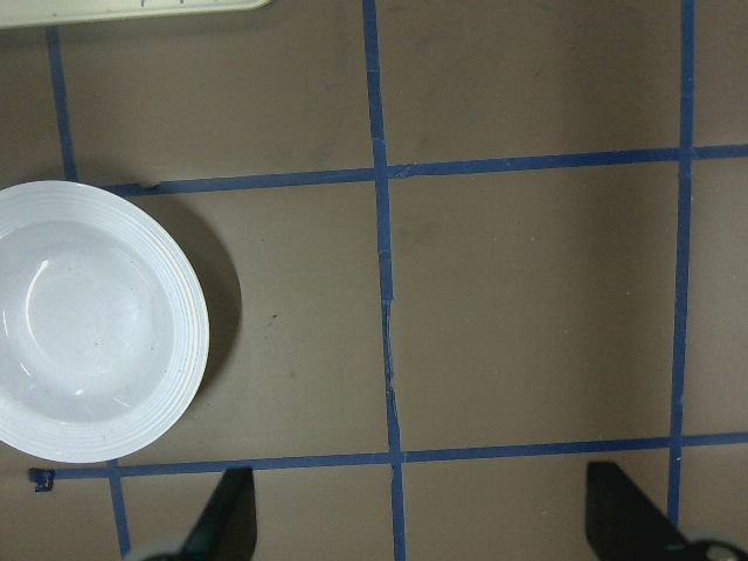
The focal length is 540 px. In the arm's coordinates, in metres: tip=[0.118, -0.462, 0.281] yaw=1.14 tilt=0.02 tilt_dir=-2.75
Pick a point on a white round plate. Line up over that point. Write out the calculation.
White round plate: pixel (105, 314)
Spot straight below the gripper: (396, 316)
Offset right in the image: about -0.238 m
Offset up in the image: about 0.007 m
Image right, in the arm's axes = (cos(yaw), sin(yaw)) = (cos(1.14), sin(1.14)) = (0.418, 0.909)
Image up, in the arm's axes = (-sin(yaw), cos(yaw)) = (-0.909, 0.418)
Move = offset right * image right + offset up * image up = -0.238 * (0.418, 0.909) + 0.007 * (-0.909, 0.418) = (-0.106, -0.213) m
Goal = tip + move = (0.118, -0.462) + (-0.106, -0.213) = (0.012, -0.675) m
Length of the move = sqrt((-0.106)^2 + (-0.213)^2) = 0.238 m
Lined up before the move (within 0.02 m)? 0.238 >= 0.02, so no
